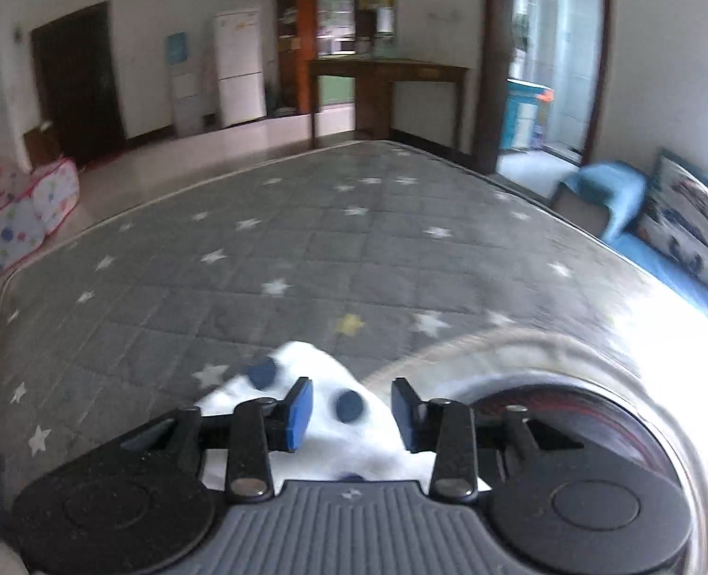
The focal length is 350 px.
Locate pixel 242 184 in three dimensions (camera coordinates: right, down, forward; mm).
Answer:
(-158, -149, 470)

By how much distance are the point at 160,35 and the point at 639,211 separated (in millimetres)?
4642

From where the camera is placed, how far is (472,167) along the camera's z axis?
228.0 cm

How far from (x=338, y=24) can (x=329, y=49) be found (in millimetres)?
407

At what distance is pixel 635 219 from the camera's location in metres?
1.085

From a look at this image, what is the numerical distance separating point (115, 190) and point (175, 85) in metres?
1.660

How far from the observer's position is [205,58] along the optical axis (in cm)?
325.4

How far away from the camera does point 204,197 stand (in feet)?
1.446

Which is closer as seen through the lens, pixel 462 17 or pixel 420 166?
pixel 420 166

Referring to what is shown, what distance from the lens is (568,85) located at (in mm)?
2991

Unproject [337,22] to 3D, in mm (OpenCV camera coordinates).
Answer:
(-212, -3506, 3654)

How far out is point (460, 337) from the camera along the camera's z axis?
0.252 metres

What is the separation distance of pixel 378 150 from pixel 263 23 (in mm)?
4384

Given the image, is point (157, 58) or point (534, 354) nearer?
point (534, 354)

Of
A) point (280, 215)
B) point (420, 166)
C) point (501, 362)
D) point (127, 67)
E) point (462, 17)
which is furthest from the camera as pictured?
point (127, 67)

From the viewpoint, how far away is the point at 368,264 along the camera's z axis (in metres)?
0.321

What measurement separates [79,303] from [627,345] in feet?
1.732

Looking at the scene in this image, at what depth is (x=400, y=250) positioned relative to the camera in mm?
338

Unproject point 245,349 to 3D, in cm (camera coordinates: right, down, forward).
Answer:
(-7.8, 4.4, 24.1)

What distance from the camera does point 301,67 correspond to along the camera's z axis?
11.996 feet

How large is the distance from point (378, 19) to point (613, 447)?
345.0 centimetres

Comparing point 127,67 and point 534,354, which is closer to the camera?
point 534,354

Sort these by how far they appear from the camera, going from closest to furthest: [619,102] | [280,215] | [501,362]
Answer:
[501,362] → [280,215] → [619,102]
